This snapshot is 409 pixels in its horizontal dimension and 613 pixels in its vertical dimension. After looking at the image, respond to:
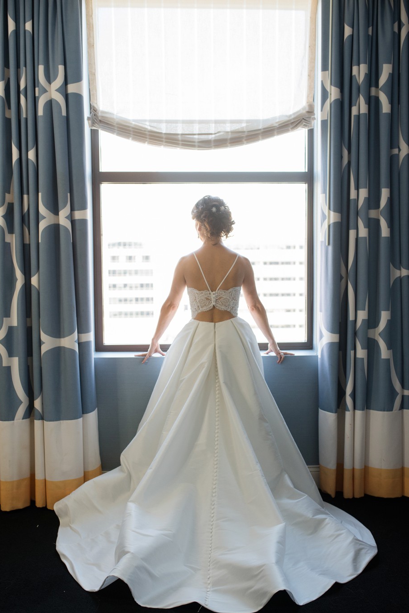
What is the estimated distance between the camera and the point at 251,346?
2.34 m

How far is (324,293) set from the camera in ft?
8.30

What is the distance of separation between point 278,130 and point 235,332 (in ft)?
4.00

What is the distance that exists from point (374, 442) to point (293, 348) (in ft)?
2.36

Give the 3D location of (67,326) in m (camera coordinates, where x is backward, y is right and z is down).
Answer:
(-2.40, -0.75, 0.11)

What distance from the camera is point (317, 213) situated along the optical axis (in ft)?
8.62

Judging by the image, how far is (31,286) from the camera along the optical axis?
7.98 ft

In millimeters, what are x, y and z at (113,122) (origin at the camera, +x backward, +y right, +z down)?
(-2544, -521, -1056)

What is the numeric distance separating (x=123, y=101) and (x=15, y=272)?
115 centimetres

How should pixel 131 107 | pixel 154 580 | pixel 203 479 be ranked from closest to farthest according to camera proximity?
pixel 154 580 < pixel 203 479 < pixel 131 107

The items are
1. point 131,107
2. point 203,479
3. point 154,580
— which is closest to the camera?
point 154,580

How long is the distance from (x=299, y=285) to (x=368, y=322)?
0.49 metres

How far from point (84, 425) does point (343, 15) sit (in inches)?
106

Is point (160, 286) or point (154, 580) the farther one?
point (160, 286)

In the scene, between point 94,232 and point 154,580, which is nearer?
point 154,580

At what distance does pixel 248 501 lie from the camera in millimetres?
1908

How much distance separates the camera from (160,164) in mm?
2724

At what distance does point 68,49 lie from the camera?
2.39 m

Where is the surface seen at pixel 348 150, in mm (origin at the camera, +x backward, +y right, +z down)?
(-2502, 814, -879)

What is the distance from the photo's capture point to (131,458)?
2258 mm

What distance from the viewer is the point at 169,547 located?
5.67 ft

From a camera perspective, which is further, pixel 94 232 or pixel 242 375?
pixel 94 232

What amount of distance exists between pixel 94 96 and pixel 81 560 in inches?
93.8
